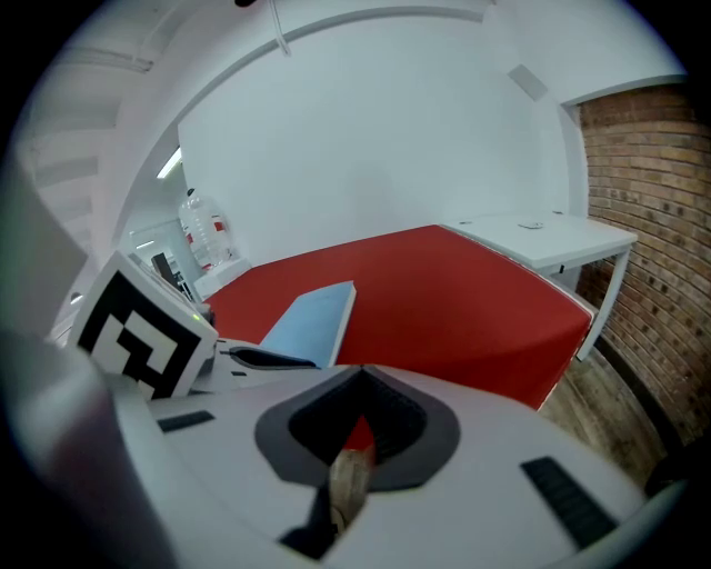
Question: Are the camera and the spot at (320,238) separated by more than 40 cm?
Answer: yes

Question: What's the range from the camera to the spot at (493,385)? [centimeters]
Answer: 12.6

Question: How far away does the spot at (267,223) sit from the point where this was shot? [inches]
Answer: 36.0

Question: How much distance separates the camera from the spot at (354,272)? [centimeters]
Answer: 47.8

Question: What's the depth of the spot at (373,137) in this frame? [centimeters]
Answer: 67.2

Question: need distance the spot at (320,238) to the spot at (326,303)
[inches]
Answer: 27.1

